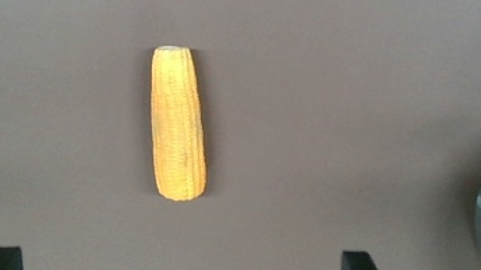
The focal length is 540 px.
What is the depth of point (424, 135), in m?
0.558
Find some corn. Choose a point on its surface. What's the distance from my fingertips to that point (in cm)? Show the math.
Where the fingertips would meet: at (186, 263), depth ≈ 16.4 cm
Corn: at (177, 128), depth ≈ 52.0 cm
Forward = object depth - fingertip depth = 52.0 - 16.4 = 35.6 cm
Right of the fingertips ≈ -3.2 cm
Down from the fingertips ≈ -0.1 cm
Distance = sqrt(forward^2 + right^2 + down^2) = sqrt(35.6^2 + (-3.2)^2 + (-0.1)^2) = 35.7 cm
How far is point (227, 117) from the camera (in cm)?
56.2
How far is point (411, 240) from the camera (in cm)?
57.5
